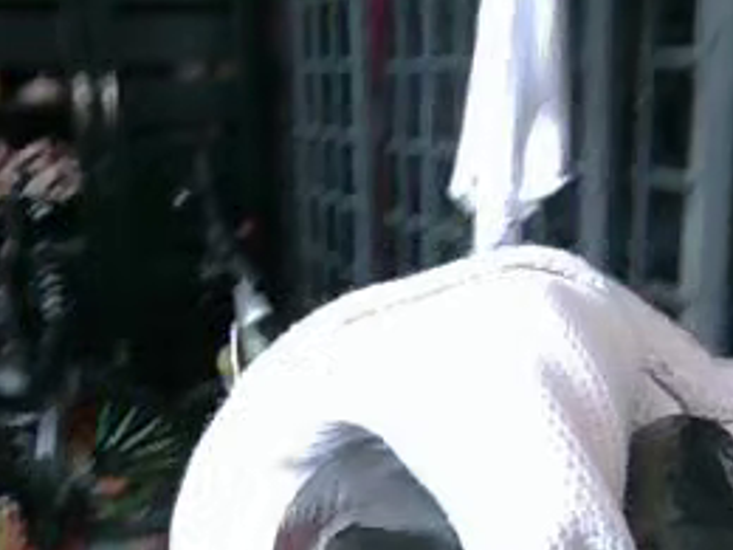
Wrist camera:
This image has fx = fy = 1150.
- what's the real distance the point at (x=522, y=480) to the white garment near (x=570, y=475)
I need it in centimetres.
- Roughly 0.3 centimetres in a straight line.
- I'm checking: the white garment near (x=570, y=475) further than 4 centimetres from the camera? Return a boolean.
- true
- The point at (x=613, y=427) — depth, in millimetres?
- 79 millimetres.
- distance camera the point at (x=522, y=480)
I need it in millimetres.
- It's roughly 73 millimetres from the lens.
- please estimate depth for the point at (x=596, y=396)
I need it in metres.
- Looks like 0.080 metres.
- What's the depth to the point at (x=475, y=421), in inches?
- The camera is 3.1 inches from the point at (x=475, y=421).
